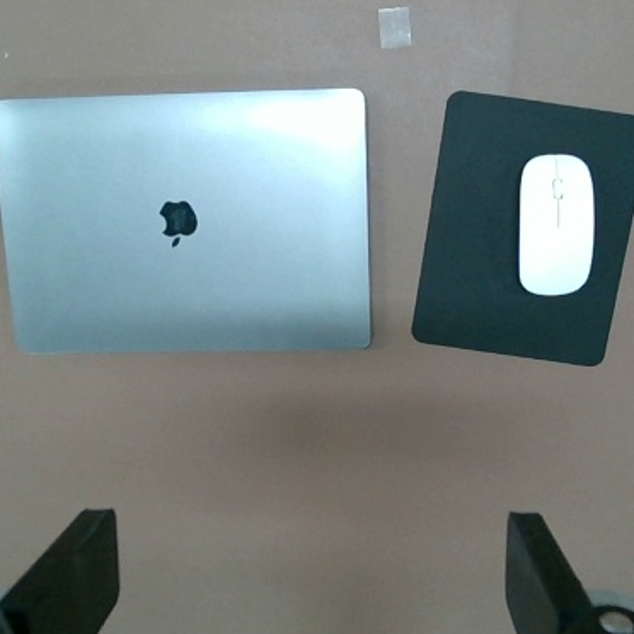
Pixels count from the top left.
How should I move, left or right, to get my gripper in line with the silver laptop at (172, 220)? Left, no doubt.
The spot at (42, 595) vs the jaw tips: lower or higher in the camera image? The spot at (42, 595) is lower in the camera image.
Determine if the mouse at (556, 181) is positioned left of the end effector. No.
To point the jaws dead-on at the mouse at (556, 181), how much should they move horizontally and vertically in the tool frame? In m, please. Go 0.165 meters right and 0.106 meters up.
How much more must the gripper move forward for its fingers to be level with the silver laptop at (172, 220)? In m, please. 0.380 meters more.
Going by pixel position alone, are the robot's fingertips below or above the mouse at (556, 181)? The robot's fingertips appear below the mouse at (556, 181) in the frame.
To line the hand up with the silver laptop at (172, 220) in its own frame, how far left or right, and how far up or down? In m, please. You'd move 0.138 meters left and 0.076 meters up.
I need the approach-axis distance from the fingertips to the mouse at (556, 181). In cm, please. Still 35.6 centimeters.
